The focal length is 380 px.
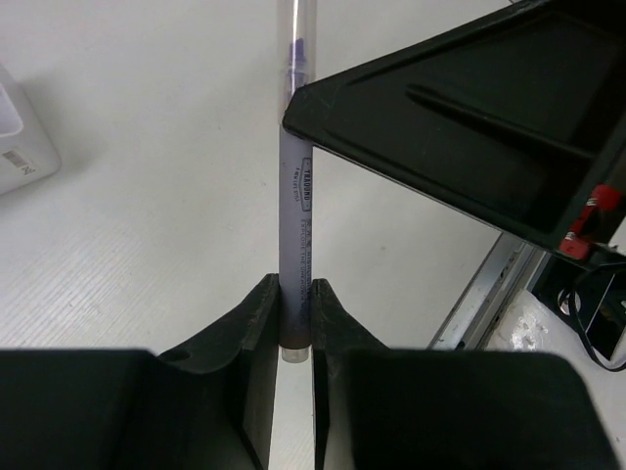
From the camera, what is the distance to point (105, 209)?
328 millimetres

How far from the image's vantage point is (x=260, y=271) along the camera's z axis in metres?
0.347

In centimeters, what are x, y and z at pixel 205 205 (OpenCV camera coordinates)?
(-9.4, -3.3, 34.8)

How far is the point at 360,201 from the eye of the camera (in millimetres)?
382

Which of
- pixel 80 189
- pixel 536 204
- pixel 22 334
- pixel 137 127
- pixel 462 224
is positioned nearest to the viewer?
pixel 536 204

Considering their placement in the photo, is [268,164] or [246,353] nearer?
[246,353]

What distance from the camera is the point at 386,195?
39.0 cm

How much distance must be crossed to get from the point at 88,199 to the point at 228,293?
5.71 inches

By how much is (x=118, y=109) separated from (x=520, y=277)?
437 mm

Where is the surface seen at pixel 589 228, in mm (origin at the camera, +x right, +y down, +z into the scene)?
(72, -3, 97)

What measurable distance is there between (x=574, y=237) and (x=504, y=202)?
19 mm

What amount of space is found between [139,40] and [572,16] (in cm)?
38.0

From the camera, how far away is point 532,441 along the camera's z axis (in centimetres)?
2.9

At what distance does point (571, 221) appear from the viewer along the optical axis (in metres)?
0.093

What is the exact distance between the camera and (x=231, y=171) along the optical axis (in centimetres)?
35.9

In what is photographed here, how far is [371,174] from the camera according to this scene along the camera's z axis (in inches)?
15.38

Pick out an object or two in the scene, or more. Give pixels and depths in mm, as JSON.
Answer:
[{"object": "grey pen", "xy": [294, 225], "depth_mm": 126}]

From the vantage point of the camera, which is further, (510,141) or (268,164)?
(268,164)
